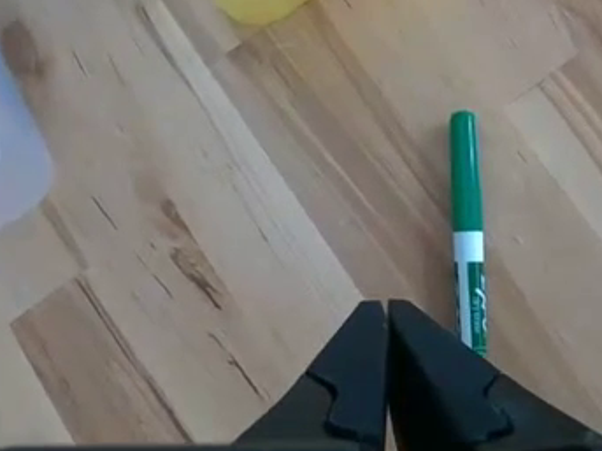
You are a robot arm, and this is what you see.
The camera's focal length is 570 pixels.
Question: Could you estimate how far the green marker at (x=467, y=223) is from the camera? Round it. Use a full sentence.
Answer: The camera sees the green marker at (x=467, y=223) at a depth of 8 inches.

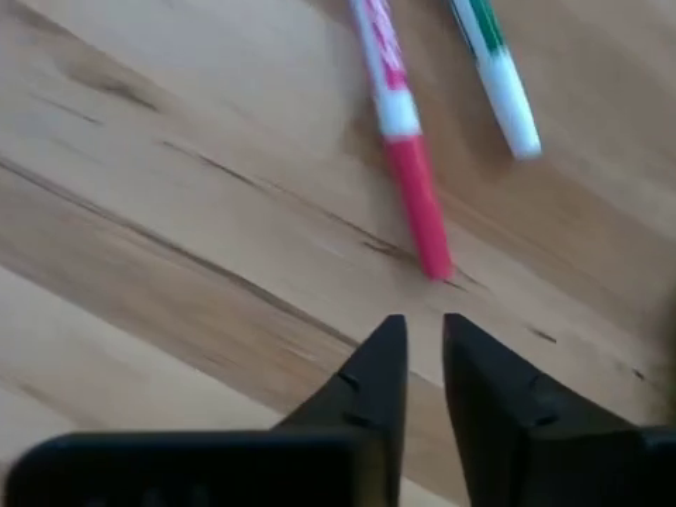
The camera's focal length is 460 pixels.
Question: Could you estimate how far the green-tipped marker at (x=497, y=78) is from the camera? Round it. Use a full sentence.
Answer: The camera sees the green-tipped marker at (x=497, y=78) at a depth of 5 inches.

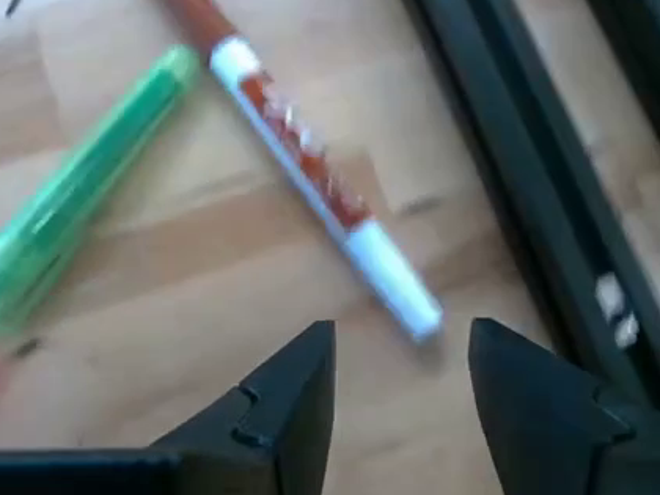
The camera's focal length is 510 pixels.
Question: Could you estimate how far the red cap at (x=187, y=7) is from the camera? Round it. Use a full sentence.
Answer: The camera sees the red cap at (x=187, y=7) at a depth of 6 inches.

